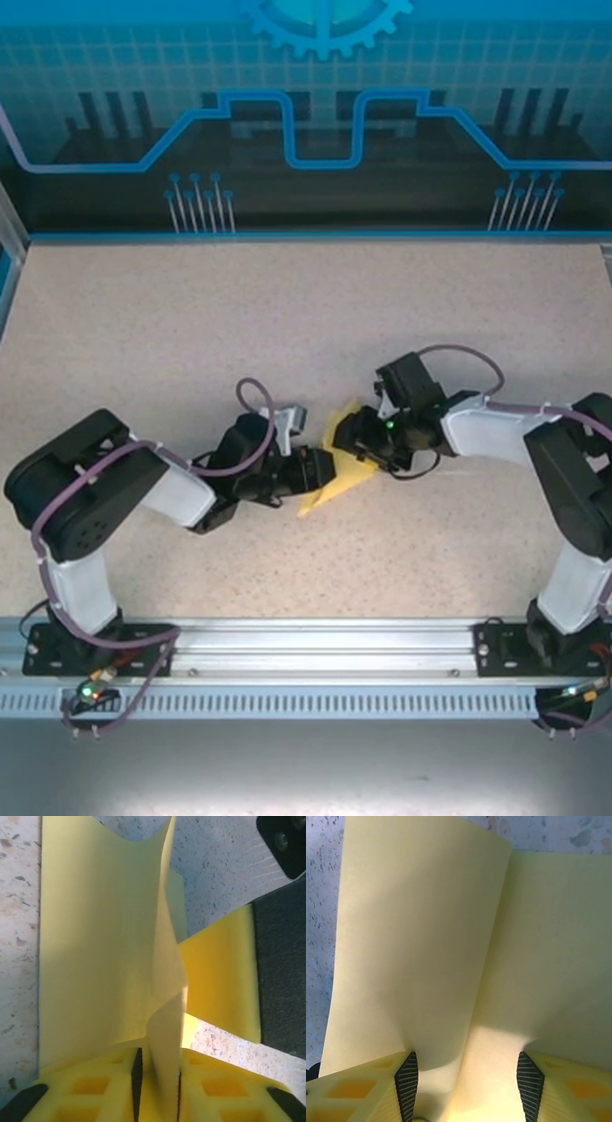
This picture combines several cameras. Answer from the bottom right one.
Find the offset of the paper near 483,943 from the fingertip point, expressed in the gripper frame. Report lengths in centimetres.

Right 0.5 centimeters, up 4.5 centimeters and forward 0.8 centimeters

